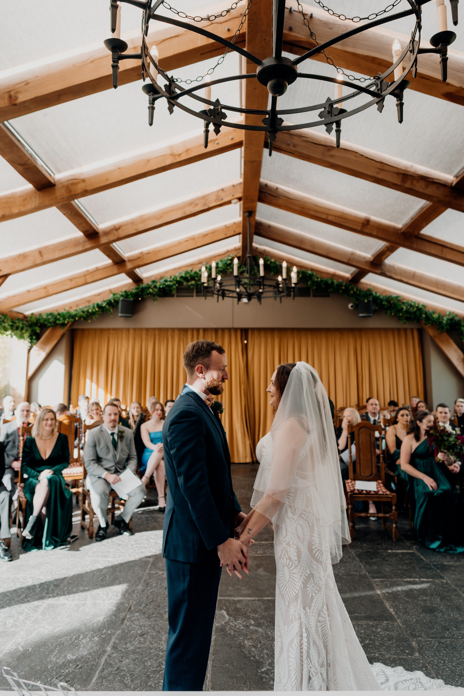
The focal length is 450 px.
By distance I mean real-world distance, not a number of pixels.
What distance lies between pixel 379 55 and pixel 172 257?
633cm

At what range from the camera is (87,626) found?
9.10ft

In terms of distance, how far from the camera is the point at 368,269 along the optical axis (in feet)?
26.1

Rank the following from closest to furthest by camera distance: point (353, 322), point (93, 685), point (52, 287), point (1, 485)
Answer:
point (93, 685) → point (1, 485) → point (52, 287) → point (353, 322)

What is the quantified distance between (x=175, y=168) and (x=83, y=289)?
4571 mm

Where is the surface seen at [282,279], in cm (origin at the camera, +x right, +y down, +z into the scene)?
(79, -106, 697)

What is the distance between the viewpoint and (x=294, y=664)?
5.93 feet

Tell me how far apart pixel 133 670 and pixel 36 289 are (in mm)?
7037

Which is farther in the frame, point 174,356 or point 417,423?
point 174,356

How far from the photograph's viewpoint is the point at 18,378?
9.35 metres

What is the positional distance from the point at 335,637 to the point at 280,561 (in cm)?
36

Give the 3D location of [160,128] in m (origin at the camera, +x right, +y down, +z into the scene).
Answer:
(-0.76, -2.31, 4.71)

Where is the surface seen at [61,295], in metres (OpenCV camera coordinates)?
(-3.40, -1.05, 8.89)

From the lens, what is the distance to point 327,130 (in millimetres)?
2086

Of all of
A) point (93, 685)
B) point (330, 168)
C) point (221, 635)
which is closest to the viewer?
point (93, 685)

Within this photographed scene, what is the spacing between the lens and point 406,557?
157 inches

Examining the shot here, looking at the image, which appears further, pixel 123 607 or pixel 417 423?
pixel 417 423

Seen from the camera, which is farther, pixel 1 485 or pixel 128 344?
pixel 128 344

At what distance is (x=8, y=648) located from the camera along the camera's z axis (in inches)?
99.2

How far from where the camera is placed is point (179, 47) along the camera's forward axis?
3.35 metres

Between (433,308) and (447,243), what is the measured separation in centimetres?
318

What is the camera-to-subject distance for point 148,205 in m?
6.38

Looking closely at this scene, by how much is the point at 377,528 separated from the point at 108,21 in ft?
17.3
